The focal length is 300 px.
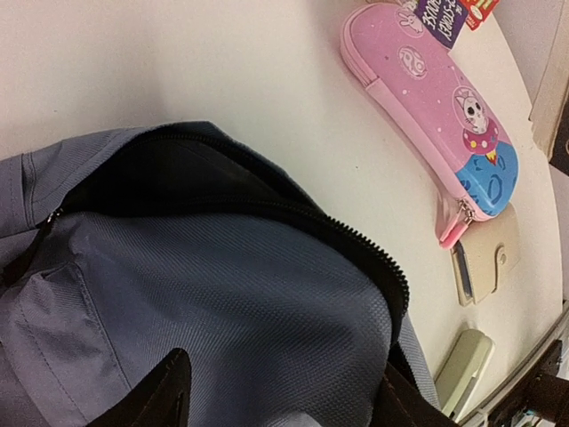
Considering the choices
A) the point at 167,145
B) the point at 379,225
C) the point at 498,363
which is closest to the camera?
the point at 167,145

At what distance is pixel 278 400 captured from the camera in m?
0.08

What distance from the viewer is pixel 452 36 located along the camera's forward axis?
24.6 cm

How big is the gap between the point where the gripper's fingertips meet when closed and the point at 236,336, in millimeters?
16

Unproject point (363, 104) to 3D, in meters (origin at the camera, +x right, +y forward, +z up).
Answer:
(0.071, 0.235, 0.086)

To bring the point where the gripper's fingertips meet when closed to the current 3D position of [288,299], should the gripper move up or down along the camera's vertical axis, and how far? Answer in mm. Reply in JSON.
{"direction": "up", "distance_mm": 25}

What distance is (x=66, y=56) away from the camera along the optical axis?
0.567ft

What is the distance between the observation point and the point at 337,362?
7.4 cm

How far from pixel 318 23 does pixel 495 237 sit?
26.5 centimetres

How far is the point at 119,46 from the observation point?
185 mm

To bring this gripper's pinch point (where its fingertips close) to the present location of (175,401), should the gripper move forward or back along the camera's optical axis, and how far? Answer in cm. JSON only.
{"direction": "back", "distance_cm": 1.8}

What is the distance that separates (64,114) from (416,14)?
0.32 m

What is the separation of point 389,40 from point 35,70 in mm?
280

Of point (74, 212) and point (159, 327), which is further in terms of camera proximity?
point (74, 212)

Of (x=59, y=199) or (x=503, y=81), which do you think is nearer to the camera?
(x=59, y=199)

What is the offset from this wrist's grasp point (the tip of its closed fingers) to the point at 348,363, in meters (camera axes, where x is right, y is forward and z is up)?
(0.019, -0.020, 0.010)

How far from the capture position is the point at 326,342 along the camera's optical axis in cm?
7.7

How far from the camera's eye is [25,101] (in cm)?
16.2

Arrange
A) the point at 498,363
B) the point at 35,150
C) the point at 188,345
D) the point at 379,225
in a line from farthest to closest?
the point at 498,363, the point at 379,225, the point at 35,150, the point at 188,345

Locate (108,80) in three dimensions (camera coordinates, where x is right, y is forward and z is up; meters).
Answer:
(-0.121, 0.182, 0.092)

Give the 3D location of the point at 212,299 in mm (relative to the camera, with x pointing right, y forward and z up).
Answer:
(-22, 99, -31)

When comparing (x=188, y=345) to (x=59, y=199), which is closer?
(x=188, y=345)

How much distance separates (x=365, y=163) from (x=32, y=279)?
9.56 inches

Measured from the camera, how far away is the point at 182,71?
0.647ft

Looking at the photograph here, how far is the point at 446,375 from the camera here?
9.05 inches

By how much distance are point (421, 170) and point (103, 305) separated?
260 mm

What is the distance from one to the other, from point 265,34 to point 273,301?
212mm
